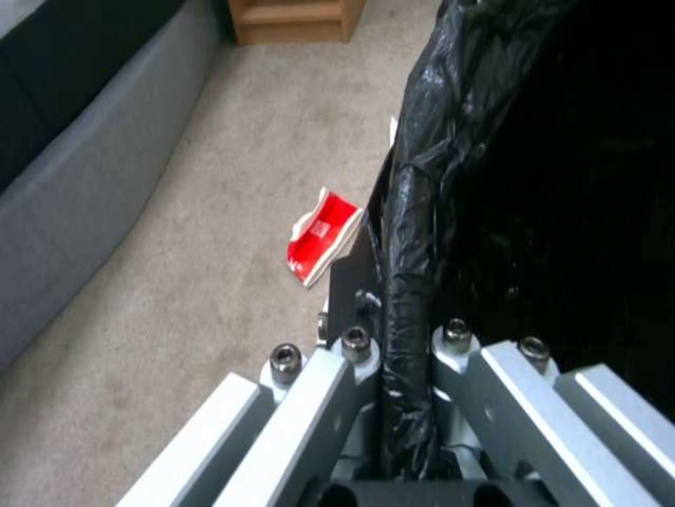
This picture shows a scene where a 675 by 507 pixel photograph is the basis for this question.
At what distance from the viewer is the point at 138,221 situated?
75.2cm

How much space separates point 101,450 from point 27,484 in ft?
0.32

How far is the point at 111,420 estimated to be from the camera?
1.672 ft

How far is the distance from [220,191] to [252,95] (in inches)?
12.91

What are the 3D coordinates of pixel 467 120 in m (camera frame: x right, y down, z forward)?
(0.042, -0.033, 0.111)

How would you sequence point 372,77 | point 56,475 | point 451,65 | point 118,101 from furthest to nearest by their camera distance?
point 372,77 → point 118,101 → point 56,475 → point 451,65

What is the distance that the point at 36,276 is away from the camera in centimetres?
58.2

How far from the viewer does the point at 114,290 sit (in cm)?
65.1

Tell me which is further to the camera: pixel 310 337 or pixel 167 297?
pixel 167 297

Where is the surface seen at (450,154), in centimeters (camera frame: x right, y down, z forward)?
(3.6, -2.5, 11.0)

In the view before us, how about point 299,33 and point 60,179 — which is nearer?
point 60,179

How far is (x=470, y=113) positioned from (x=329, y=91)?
2.924 ft

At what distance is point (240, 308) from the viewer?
589 mm

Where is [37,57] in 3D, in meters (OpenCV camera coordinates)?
(-0.486, -0.242, 0.547)

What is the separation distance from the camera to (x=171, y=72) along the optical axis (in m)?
0.85

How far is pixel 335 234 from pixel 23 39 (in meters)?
0.54

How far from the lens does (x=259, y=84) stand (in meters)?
1.02

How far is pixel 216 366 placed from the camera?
1.754 feet

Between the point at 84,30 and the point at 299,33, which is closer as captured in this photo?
the point at 84,30

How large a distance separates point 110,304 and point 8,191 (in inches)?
7.85

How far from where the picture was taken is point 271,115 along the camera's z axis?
921 millimetres

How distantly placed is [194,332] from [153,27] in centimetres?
56.6

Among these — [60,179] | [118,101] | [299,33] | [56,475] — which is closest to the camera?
[56,475]
